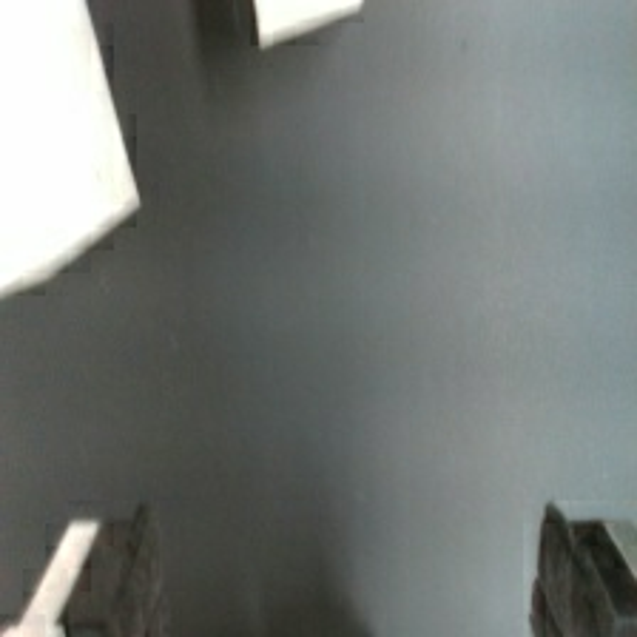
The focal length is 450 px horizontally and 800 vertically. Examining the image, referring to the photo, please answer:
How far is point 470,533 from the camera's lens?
0.511ft

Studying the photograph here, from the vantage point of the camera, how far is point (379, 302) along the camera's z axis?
14.6cm

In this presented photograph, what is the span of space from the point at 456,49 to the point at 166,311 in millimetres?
101

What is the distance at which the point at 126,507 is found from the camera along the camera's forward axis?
5.55 inches

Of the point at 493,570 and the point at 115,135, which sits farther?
the point at 493,570

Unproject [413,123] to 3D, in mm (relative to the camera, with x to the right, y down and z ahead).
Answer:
(29, -34, 142)

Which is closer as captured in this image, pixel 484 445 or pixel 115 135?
pixel 115 135

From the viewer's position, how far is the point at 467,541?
0.16 m

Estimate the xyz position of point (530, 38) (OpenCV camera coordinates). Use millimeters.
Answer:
(66, -49, 144)

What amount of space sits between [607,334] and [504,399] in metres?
0.04

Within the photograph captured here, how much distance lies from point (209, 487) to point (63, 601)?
77 mm

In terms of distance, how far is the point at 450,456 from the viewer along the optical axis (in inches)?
6.01

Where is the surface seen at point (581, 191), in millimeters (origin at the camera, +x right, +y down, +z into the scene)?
(86, -23, 151)

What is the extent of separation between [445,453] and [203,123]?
9.9cm

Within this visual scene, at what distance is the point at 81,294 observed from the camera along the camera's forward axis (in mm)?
135

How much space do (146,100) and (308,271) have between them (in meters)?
0.06

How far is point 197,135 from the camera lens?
13.5cm

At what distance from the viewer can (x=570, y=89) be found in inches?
5.80

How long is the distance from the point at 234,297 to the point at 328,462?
43 mm

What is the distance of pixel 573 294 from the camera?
0.503 ft

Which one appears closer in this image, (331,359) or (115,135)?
(115,135)
